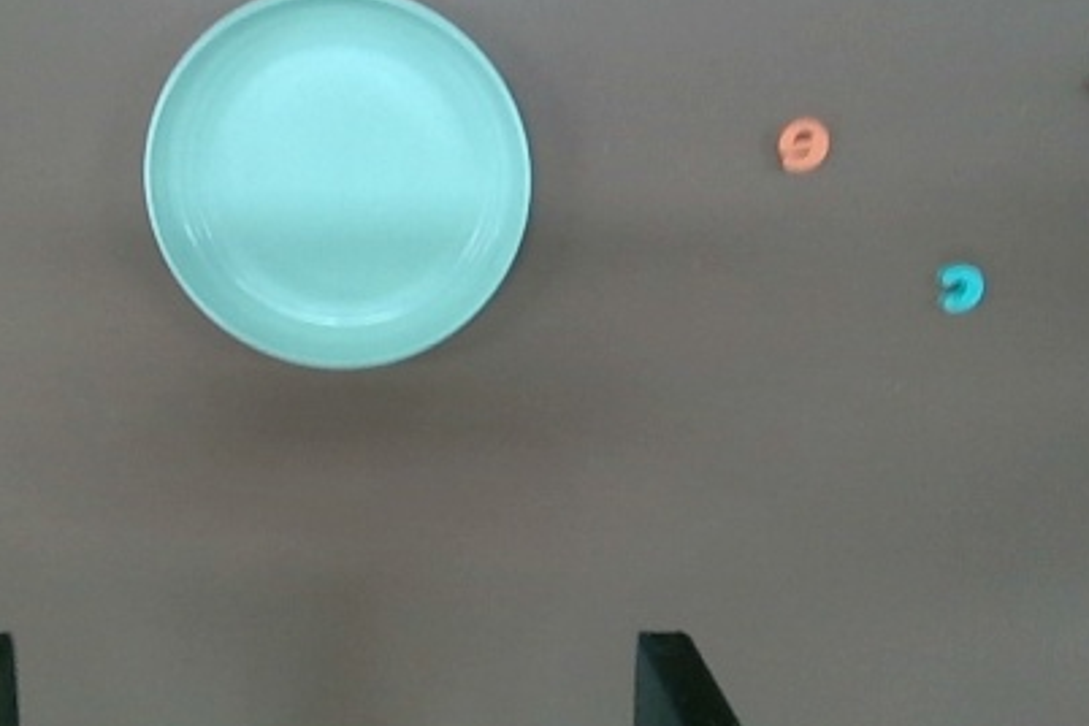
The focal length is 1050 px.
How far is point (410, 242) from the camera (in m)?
0.559
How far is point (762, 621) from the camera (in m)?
0.615
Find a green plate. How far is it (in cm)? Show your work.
Pixel: (337, 139)
Edges: (201, 39), (475, 313)
Apparent size = √((475 − 201)² + (313 − 39)²) = 387 px
True size ≈ 19.7 cm
Distance from the camera = focal length × true size ÷ apparent size = 1050 × 19.7 ÷ 387 = 53.4 cm
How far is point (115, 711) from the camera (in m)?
0.646
